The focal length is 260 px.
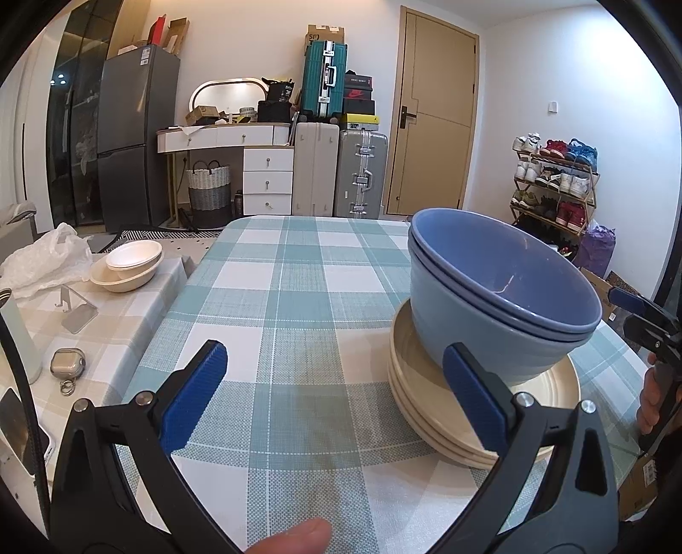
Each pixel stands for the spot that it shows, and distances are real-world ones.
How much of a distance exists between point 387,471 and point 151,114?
2585 mm

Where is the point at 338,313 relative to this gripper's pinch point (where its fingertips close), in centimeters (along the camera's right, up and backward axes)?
(0.6, -2.6, -21.2)

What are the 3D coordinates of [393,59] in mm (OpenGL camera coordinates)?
(656, 2303, -2173)

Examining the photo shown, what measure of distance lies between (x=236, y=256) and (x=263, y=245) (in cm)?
7.1

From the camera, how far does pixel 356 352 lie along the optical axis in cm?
27.9

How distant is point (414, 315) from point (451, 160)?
324.6 cm

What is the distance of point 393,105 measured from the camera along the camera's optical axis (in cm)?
242.7

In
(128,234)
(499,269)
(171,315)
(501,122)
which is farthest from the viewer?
(501,122)

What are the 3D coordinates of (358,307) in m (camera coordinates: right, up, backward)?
(0.033, -0.055, -0.358)

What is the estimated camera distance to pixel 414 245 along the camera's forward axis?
188 mm

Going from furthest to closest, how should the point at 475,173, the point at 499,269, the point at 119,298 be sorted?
the point at 475,173 → the point at 119,298 → the point at 499,269

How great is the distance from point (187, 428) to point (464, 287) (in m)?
0.154

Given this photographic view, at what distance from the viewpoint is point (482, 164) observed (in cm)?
274.8

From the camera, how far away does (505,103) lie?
2146 millimetres

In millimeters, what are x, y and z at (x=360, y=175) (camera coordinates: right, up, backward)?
(211, 728, -2004)

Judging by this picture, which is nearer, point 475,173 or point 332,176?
point 332,176

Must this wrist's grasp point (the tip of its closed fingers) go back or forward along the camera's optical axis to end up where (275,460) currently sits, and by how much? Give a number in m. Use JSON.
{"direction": "forward", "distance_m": 0.026}

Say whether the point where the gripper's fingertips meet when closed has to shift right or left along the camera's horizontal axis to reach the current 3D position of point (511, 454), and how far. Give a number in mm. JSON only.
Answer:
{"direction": "right", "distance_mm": 48}

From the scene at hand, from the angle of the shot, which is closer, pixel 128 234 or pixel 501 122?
pixel 128 234

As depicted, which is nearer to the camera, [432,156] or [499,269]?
[499,269]

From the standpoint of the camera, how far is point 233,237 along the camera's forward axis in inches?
21.43

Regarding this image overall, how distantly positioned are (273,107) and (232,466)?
2173 millimetres

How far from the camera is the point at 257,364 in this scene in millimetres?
246

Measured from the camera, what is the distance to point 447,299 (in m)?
0.153

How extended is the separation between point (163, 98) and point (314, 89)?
1432mm

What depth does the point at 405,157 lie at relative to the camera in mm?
2714

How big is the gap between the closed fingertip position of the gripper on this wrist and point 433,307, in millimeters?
80
